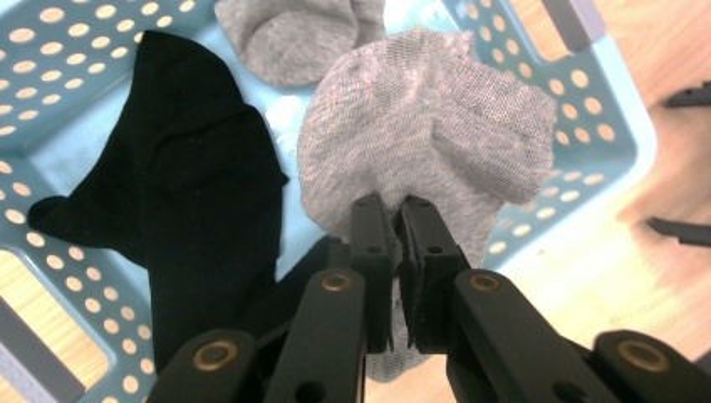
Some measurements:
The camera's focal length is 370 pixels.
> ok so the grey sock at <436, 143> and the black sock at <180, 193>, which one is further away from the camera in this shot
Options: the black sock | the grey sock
the black sock
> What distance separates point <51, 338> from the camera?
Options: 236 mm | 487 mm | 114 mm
236 mm
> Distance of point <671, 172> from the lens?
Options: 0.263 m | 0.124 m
0.263 m
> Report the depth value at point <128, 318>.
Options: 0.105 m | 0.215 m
0.215 m
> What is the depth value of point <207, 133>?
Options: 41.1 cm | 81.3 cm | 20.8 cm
20.8 cm
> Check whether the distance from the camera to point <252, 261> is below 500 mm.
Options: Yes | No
Yes
